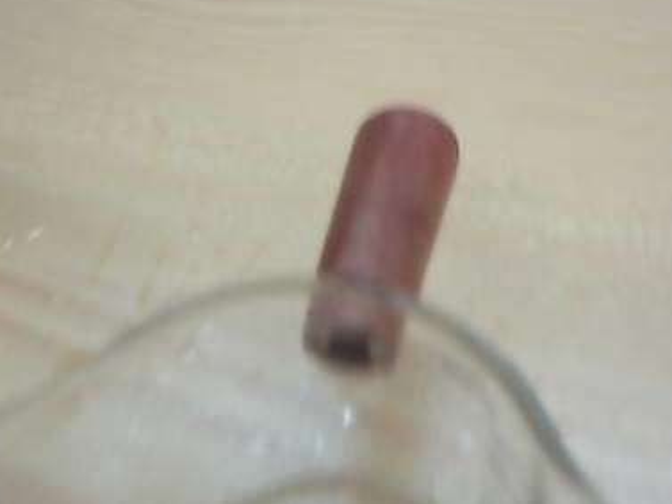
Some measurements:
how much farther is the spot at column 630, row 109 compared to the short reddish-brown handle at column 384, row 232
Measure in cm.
8.0 cm.
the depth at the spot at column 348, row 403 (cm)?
15.3 cm.
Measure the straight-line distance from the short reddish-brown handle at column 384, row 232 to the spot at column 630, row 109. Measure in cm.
10.9 cm.
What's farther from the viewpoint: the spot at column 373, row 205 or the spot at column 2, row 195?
The spot at column 2, row 195.
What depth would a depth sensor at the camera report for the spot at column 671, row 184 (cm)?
18.5 cm.
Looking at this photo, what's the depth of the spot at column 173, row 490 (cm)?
14.4 cm.
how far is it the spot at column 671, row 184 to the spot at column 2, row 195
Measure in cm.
15.7 cm.
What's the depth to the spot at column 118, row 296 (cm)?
17.4 cm.
